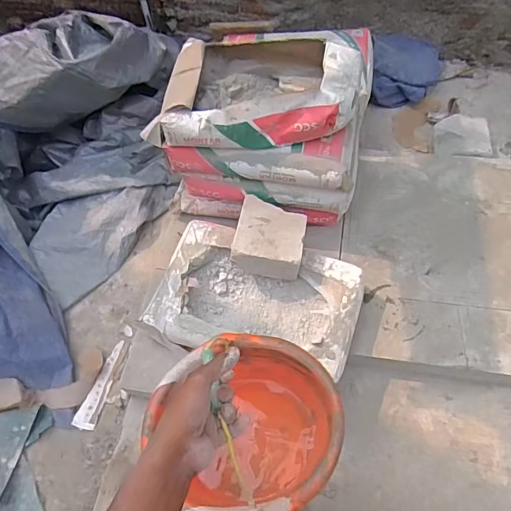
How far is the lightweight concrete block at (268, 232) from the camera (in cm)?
133.2
